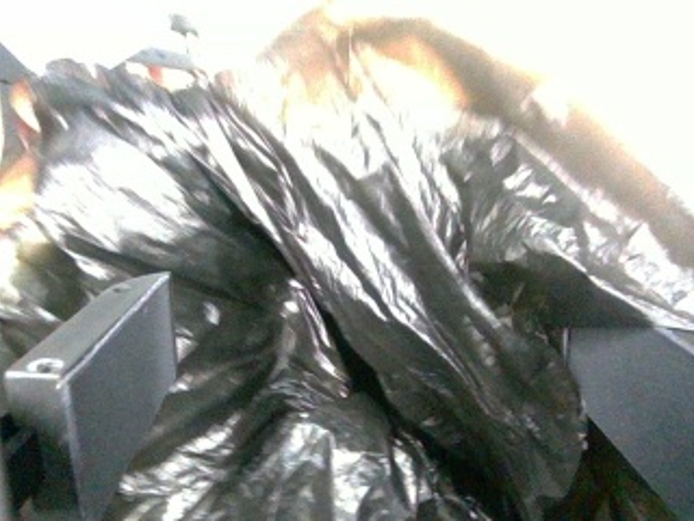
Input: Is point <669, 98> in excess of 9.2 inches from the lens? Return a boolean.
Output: true
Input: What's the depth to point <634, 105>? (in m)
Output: about 0.363 meters
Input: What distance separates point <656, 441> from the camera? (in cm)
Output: about 7.6 centimeters
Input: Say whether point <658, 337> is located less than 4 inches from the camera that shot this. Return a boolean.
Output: true
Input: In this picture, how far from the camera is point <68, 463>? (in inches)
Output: about 2.4 inches
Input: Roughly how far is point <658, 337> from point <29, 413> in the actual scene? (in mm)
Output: about 91 millimeters
